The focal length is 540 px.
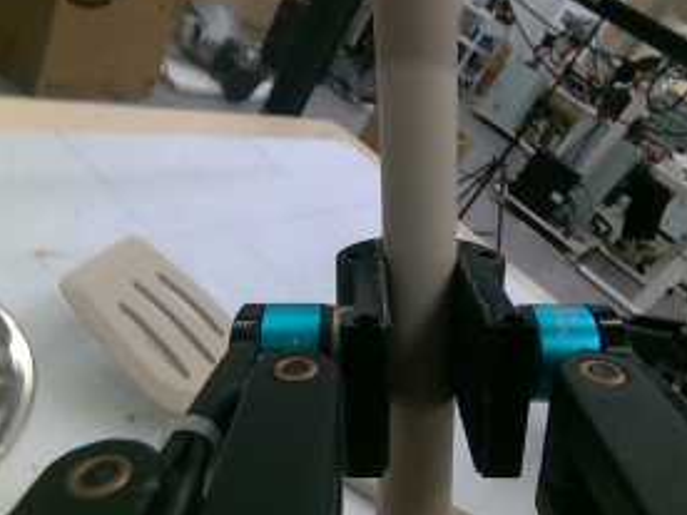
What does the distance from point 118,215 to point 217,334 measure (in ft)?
0.445

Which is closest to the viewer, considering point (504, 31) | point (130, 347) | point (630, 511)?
point (630, 511)

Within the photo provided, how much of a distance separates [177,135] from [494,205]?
2.756 m

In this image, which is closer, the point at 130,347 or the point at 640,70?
the point at 130,347

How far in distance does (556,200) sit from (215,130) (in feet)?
9.032

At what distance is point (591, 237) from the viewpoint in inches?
134.97

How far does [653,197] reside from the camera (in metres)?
3.425

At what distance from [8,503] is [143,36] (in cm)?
191.7

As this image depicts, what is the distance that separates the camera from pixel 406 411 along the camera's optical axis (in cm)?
8.4

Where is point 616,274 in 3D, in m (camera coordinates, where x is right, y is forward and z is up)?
(1.721, 3.332, -0.110)

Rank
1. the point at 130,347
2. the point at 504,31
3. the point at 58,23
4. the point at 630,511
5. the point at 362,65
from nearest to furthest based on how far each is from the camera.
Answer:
the point at 630,511
the point at 130,347
the point at 58,23
the point at 362,65
the point at 504,31

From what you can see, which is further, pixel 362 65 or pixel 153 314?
pixel 362 65

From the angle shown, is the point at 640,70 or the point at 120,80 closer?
the point at 120,80

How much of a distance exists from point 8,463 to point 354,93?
3.393m

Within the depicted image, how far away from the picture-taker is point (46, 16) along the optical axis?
154.2cm

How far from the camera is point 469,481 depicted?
0.334 m

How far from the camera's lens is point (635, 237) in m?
3.545

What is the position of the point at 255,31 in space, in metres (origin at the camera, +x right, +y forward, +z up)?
(-0.527, 3.270, 1.360)

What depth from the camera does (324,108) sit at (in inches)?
119.09

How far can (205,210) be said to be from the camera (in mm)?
432

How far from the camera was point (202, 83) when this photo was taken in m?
2.280

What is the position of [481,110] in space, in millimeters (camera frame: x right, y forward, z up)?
(1242, 4805, 1316)

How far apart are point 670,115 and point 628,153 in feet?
1.401
